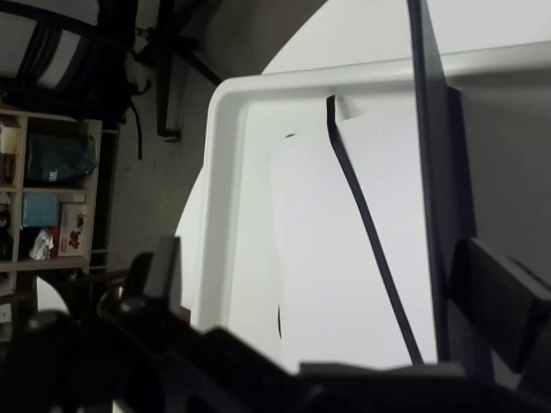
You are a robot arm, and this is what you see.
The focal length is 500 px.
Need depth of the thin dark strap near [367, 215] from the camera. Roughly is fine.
~33 centimeters.

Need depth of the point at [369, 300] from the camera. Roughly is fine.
~33 centimeters.

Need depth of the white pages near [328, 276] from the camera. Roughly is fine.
~35 centimeters.

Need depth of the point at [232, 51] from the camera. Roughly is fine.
~179 centimeters.

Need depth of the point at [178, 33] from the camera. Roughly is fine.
~187 centimeters.

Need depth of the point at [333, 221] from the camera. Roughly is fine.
~35 centimeters.

